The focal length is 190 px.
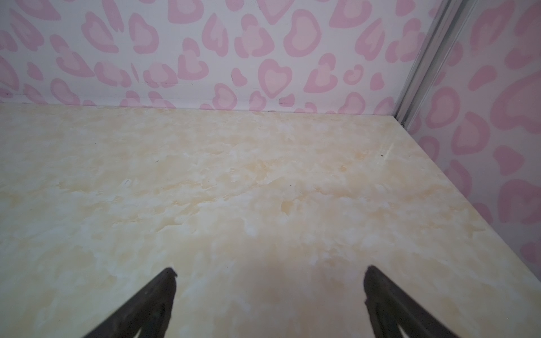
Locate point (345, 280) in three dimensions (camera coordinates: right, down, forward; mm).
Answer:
(73, 98, 179)

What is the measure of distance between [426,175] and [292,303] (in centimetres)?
26.5

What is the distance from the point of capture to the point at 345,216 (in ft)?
0.754

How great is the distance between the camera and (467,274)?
185 millimetres

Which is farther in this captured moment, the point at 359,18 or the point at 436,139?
the point at 436,139

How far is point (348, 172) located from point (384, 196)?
54 mm

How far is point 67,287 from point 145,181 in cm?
12.6

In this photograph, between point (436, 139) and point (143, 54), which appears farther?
point (143, 54)

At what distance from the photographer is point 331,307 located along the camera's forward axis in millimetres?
164

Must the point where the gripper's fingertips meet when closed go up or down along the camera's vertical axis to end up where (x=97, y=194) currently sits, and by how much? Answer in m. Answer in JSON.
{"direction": "up", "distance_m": 0.021}

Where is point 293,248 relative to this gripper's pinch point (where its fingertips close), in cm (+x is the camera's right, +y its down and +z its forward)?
(2.7, 2.7, 10.6)

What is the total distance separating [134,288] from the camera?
17.1 centimetres

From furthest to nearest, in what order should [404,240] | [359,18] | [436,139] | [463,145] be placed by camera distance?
[436,139] > [359,18] > [463,145] > [404,240]

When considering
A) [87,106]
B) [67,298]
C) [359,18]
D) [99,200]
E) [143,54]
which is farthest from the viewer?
[87,106]

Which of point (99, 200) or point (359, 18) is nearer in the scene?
point (99, 200)

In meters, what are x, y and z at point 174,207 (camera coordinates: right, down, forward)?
(-0.117, 0.044, 0.235)

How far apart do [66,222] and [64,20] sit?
0.384 metres

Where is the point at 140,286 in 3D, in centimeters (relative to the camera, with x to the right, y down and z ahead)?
(-11.8, 10.0, 17.3)

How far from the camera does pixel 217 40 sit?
37.1cm

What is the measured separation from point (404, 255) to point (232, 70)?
41.3cm

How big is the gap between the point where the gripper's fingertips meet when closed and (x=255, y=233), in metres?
0.120

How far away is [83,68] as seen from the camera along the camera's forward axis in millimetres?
410

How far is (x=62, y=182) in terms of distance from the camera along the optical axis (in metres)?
0.260

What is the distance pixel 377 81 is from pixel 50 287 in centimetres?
56.3

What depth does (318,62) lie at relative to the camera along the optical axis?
0.389 metres

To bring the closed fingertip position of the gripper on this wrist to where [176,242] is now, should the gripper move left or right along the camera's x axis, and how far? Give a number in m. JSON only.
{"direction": "left", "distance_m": 0.098}

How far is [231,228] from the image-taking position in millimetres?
216
